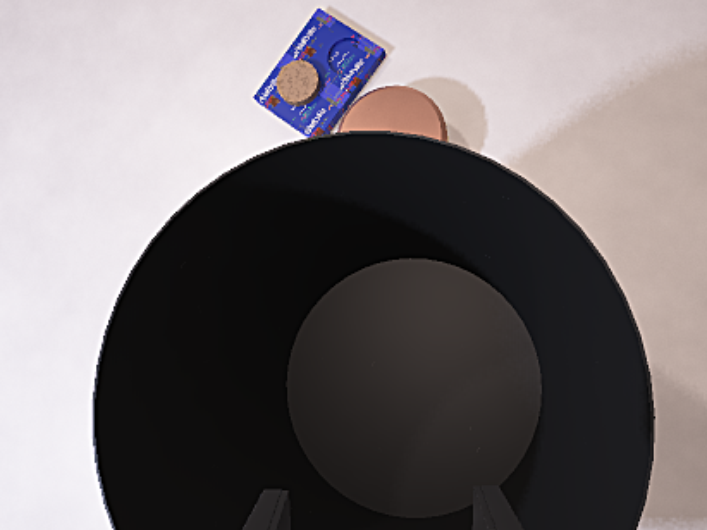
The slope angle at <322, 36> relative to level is 0°.
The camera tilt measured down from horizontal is 73°.
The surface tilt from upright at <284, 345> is 8°.
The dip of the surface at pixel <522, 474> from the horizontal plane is 82°.
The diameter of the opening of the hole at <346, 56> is 3.2 cm.
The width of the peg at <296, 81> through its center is 3.6 cm.
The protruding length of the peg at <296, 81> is 0.7 cm.
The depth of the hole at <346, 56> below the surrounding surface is 0.3 cm.
